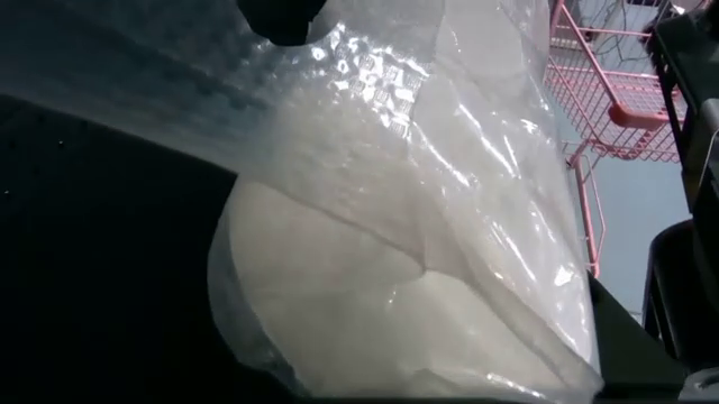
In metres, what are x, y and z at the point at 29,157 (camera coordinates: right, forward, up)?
(-0.222, 0.253, 0.034)

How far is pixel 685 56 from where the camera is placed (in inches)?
17.23

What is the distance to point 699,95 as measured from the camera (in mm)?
391

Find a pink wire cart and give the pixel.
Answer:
(607, 77)

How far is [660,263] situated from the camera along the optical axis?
440mm

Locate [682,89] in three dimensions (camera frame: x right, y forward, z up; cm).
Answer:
(36.2, 41.6, 13.2)

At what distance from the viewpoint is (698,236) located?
371mm

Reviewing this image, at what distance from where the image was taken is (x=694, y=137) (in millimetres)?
380

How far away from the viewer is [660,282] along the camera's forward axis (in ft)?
1.481

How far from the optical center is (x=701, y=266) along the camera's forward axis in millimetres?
382

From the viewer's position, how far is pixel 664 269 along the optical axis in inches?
17.25
